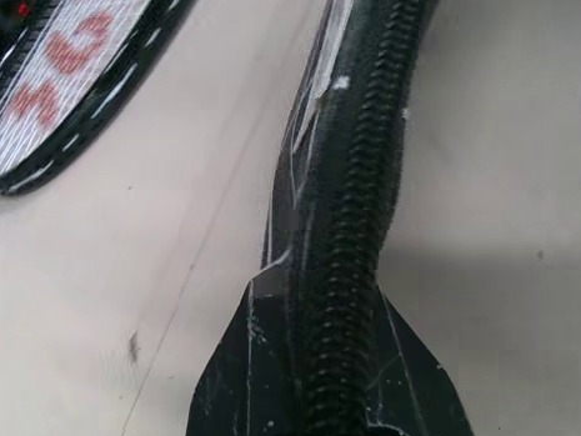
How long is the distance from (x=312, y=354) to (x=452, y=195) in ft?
0.29

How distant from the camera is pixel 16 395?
0.747 feet

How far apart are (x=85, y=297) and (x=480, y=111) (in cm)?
18.5

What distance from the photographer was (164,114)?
0.26m

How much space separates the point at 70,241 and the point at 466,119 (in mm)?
207

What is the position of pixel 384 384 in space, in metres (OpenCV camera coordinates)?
(0.012, 0.022, 0.064)

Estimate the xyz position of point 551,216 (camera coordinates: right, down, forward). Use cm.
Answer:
(6.2, 0.0, 12.1)

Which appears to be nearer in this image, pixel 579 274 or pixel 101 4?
pixel 579 274

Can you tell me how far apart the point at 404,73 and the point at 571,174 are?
2.90 inches

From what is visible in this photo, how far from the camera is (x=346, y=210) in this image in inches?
2.56

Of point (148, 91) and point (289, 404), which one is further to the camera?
point (148, 91)

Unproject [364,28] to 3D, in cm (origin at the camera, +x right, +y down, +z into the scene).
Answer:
(1.1, -2.8, 7.5)

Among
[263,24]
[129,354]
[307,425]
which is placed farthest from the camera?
[263,24]

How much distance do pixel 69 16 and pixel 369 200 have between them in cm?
41.6

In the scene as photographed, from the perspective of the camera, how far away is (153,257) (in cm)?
21.0

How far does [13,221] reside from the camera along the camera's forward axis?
1.042ft

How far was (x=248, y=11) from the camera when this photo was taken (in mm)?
257

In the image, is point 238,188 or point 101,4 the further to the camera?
point 101,4

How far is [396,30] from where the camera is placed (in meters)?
0.07

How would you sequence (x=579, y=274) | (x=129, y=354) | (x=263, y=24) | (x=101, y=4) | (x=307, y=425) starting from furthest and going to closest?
(x=101, y=4) > (x=263, y=24) > (x=129, y=354) > (x=579, y=274) > (x=307, y=425)

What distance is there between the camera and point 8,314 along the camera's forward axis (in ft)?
0.88

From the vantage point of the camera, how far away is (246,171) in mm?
198

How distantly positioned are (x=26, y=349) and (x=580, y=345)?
0.24 metres
